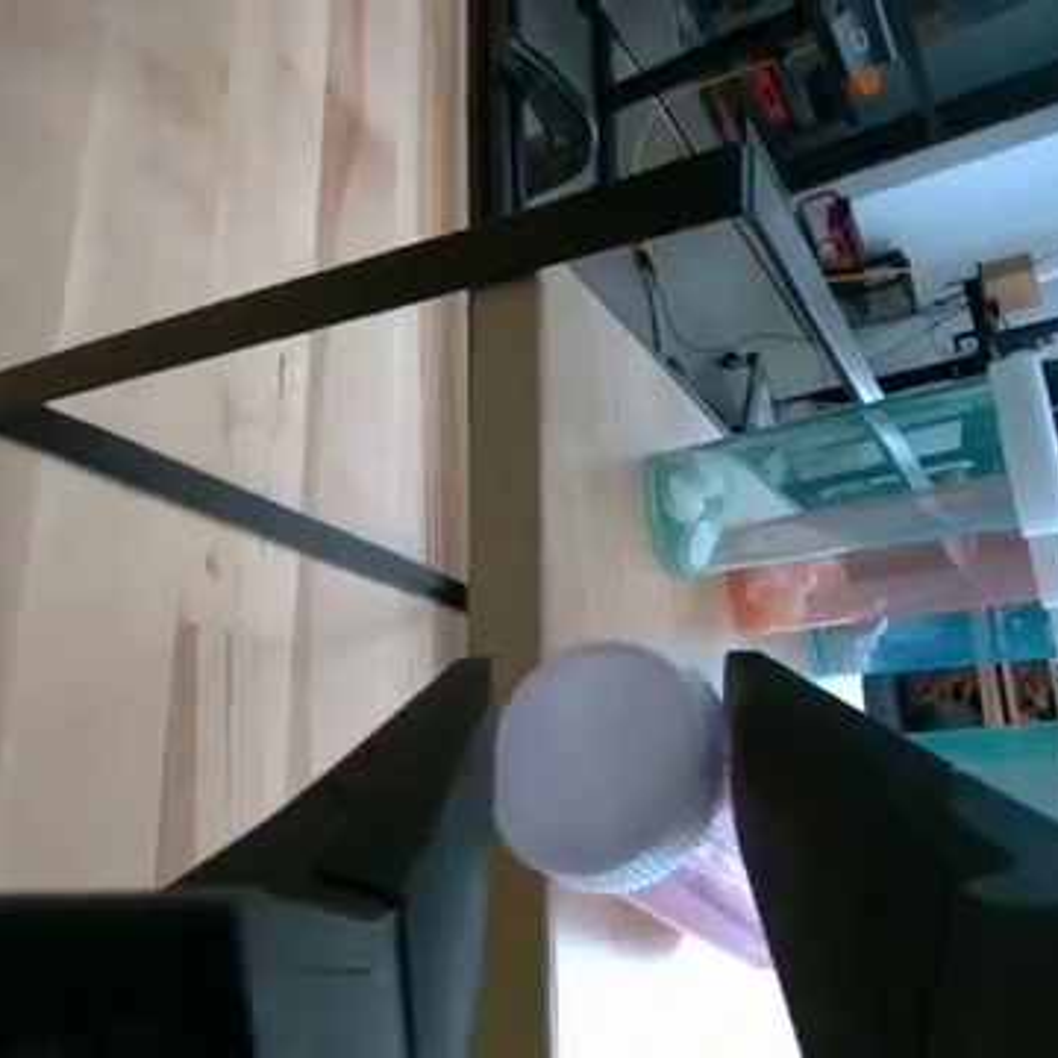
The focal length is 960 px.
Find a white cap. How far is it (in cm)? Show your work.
Location: (612, 721)
Edges: (601, 892), (616, 646)
Size in pixels = √((616 − 601)² + (892 − 646)²) = 246 px
Real size ≈ 2.5 cm
Depth = focal length × real size / size in pixels = 960 × 2.5 / 246 = 9.8 cm
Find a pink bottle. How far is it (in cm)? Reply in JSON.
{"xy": [971, 571], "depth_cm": 17.0}
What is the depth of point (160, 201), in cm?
27.4
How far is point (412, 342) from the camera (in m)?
0.38
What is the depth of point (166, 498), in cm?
25.6
